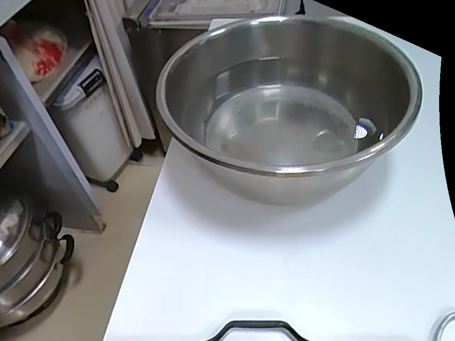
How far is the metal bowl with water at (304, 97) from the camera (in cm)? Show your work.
Edge pixels: (155, 101), (422, 101)
Real size ~ 34.0 cm
Size in the image = 422 - 155 = 267 px
Focal length ~ 360 px
Depth = focal length * real size / size in the image = 360 * 34.0 / 267 = 45.8 cm
